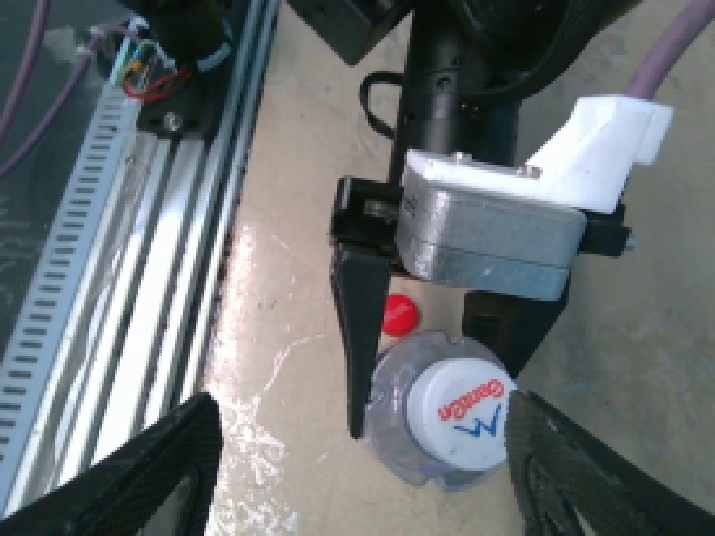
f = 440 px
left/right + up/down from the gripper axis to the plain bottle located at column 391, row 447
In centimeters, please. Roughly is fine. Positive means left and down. -1, +5
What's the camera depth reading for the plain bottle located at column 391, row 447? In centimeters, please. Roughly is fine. 14
